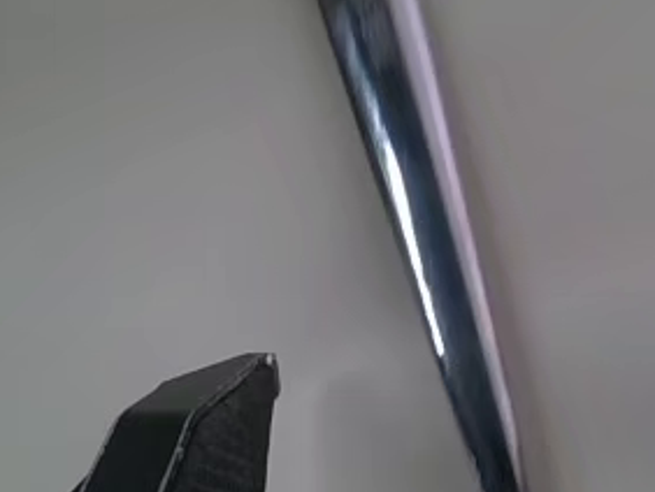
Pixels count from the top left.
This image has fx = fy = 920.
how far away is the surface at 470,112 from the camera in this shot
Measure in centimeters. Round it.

About 11 centimeters.

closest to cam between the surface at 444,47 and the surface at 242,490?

The surface at 242,490.

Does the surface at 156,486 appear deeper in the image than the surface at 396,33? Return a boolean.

False

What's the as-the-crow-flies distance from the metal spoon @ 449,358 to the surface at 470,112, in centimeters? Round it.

About 3 centimeters.

